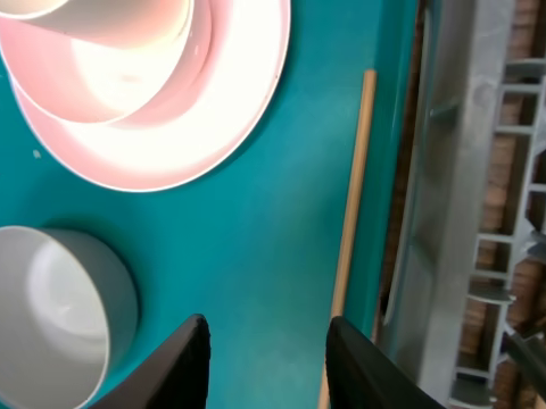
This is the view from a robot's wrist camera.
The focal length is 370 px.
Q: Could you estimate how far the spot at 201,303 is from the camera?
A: 24.3 centimeters
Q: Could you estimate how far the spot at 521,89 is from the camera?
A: 16.6 centimeters
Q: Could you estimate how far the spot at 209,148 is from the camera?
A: 21.9 centimeters
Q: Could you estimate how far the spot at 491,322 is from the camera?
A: 18.7 centimeters
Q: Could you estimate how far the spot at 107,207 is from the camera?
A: 25.4 centimeters
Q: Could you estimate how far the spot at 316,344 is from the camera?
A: 22.5 centimeters
